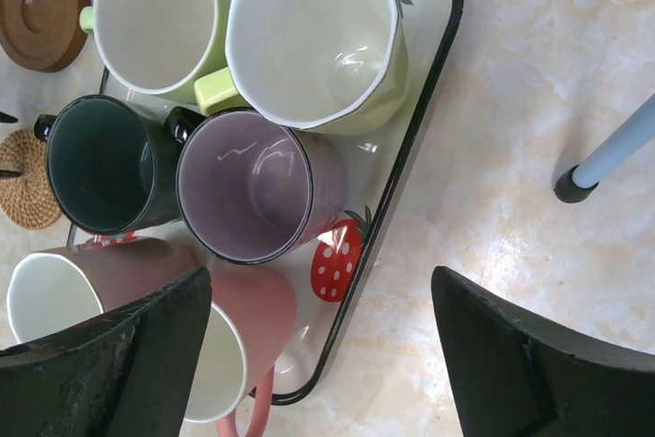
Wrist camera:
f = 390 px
- Advance the TCP 30 centimeters along its approach direction: would it remain short of the tray seen at 377,154?
- No
- how much left or right till im lined up with the purple cup seen at 262,182
(in cm) A rough figure will do.
- 5 centimeters to the left
- Say how far the tool tip is from the pink cup seen at 252,320. (in cm) A rough figure will do.
- 10 centimeters
- Relative to the hand, does the tray seen at 377,154 fall on the left or right?
- Right
